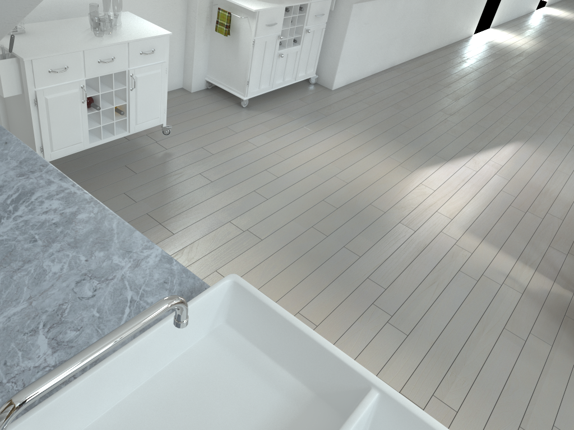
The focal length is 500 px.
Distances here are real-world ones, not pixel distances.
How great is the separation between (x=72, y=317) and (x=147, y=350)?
23 centimetres

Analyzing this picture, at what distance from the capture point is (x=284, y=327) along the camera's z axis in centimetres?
135

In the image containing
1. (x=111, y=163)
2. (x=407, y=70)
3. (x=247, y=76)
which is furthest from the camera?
(x=407, y=70)

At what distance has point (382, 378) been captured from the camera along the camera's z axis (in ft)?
8.09

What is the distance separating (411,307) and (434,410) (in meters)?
0.65

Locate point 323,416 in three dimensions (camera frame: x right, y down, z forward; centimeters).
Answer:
(9, 56, 128)

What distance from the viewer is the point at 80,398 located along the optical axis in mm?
1107

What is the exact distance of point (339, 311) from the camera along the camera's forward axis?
2.77m

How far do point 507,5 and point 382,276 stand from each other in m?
8.15

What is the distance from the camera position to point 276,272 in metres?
2.93

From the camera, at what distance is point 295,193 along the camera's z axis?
143 inches

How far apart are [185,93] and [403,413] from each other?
13.1 feet

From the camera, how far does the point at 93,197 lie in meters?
1.69

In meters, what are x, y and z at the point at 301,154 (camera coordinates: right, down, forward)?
(0.12, -0.38, 4.11)

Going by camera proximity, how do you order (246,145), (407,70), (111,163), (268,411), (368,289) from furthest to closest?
(407,70), (246,145), (111,163), (368,289), (268,411)

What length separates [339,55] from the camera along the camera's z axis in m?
5.15

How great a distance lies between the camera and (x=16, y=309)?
127cm

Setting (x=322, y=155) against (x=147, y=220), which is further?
(x=322, y=155)

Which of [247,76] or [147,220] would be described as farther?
[247,76]

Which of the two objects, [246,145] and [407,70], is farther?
[407,70]

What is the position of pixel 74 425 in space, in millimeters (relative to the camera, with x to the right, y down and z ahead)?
(-479, 508, 1119)

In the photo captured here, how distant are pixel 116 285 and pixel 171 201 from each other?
6.40 feet

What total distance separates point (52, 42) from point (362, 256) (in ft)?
7.37
